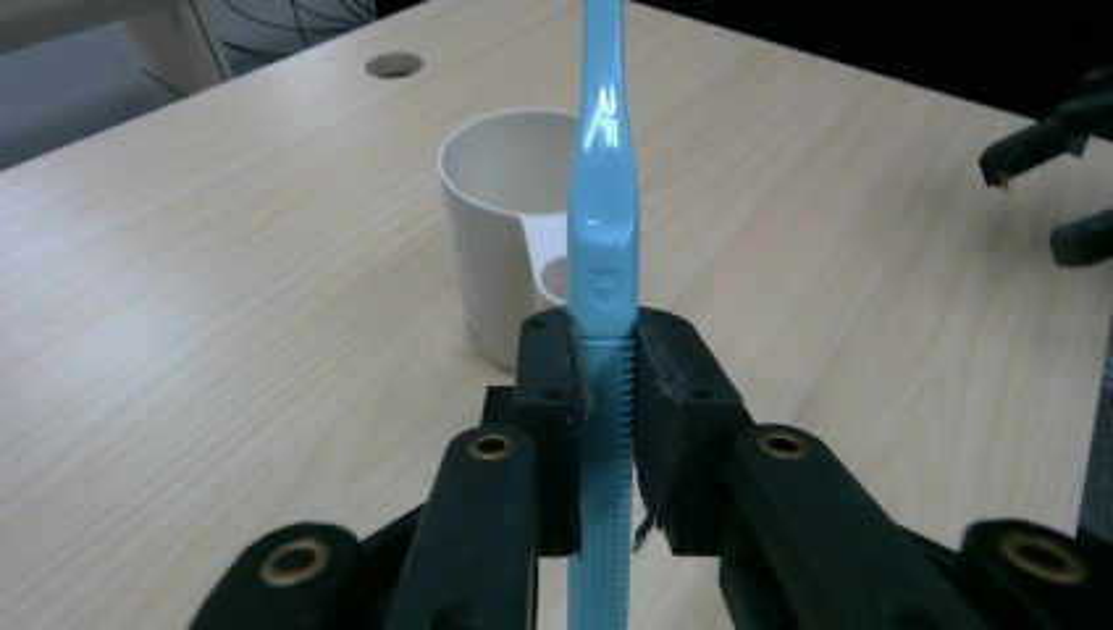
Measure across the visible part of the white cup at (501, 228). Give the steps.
True span ≈ 11.0 cm
Edge pixels: (494, 360), (509, 111)
Span in pixels = √((509 − 494)² + (360 − 111)²) = 249 px
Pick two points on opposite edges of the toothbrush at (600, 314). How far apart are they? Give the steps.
True span ≈ 1.1 cm
Edge pixels: (570, 314), (636, 314)
Span in pixels = 636 − 570 = 66 px
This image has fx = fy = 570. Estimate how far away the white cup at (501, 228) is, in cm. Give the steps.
Distance = focal length × true span / span in pixels = 570 × 11.0 / 249 = 25.2 cm
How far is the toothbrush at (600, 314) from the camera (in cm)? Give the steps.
Distance = focal length × true span / span in pixels = 570 × 1.1 / 66 = 9.5 cm
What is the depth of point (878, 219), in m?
0.357
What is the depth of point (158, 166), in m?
0.378
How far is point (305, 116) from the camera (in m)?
0.424
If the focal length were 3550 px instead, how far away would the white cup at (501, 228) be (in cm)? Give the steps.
Distance = focal length × true span / span in pixels = 3550 × 11.0 / 249 = 156.8 cm
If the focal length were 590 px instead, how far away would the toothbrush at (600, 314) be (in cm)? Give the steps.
Distance = focal length × true span / span in pixels = 590 × 1.1 / 66 = 9.8 cm
